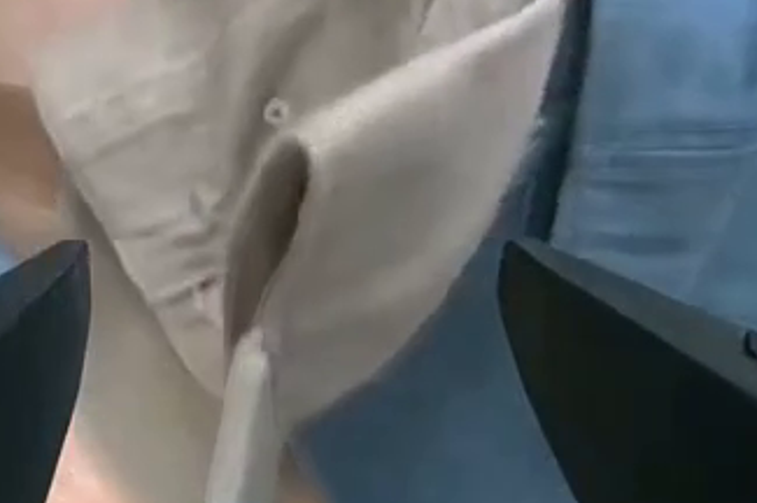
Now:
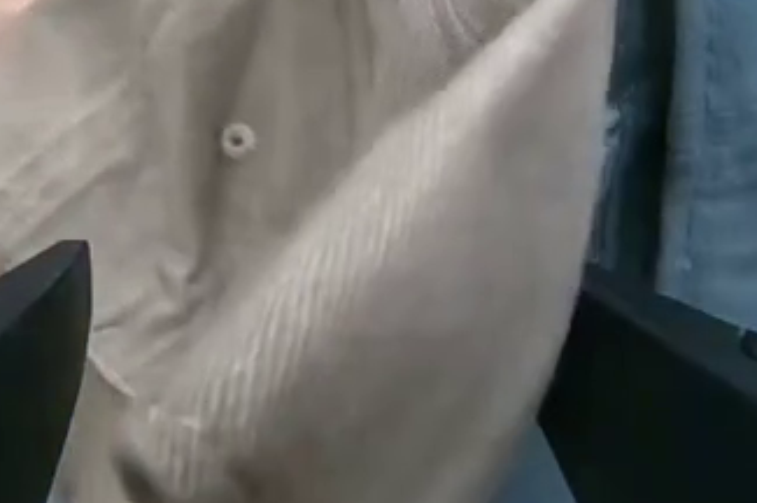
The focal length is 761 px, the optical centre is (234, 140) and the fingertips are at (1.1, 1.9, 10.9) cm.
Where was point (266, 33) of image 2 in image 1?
[318, 37]
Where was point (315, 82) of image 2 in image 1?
[346, 79]
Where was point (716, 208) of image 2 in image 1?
[593, 194]
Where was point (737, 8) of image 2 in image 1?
[622, 64]
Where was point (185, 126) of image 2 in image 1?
[241, 94]
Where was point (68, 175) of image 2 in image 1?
[142, 112]
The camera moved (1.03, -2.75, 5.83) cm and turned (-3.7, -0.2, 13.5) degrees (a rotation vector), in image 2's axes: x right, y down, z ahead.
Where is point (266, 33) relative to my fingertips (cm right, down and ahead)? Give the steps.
Match in image 1: (318, 37)
Lens distortion: small
Corrected for the turn = (318, 37) rotated by (3.7, 0.2, -13.5) degrees = (289, -31)
Parallax in y = -31 - 33 = -64 px
Pixels from centre = -31 - 140 = -171 px
Depth = (focal length * move down - pixels from centre * move ahead) / parallax = (761 * (-2.75) - (-171) * 5.83) / (-64) = (-2092.75 - (-996.93)) / (-64) = -1095.82 / (-64) = 17.1 cm
Right of the camera = (x - centre x) * depth / focal length = (266 - 234) * 17.1 / 761 = 0.7 cm
Down from the camera = (y - centre y) * depth / focal length = (33 - 140) * 17.1 / 761 = -2.4 cm
From the fingertips = (right, down, depth) - fingertips = (0.7, -2.4, 17.1) - (1.1, 1.9, 10.9) = (-0.4, -4.3, 6.2) cm
Between the fingers? no
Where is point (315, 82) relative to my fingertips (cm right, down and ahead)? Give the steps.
Match in image 1: (346, 79)
Lens distortion: small
Corrected for the turn = (346, 79) rotated by (3.7, 0.2, -13.5) degrees = (326, 5)
Parallax in y = 5 - 82 = -77 px
Pixels from centre = 5 - 140 = -135 px
Depth = (focal length * move down - pixels from centre * move ahead) / parallax = (761 * (-2.75) - (-135) * 5.83) / (-77) = (-2092.75 - (-787.05)) / (-77) = -1305.7 / (-77) = 17.0 cm
Right of the camera = (x - centre x) * depth / focal length = (315 - 234) * 17.0 / 761 = 1.8 cm
Down from the camera = (y - centre y) * depth / focal length = (82 - 140) * 17.0 / 761 = -1.3 cm
From the fingertips = (right, down, depth) - fingertips = (1.8, -1.3, 17.0) - (1.1, 1.9, 10.9) = (0.7, -3.2, 6.1) cm
Between the fingers? no
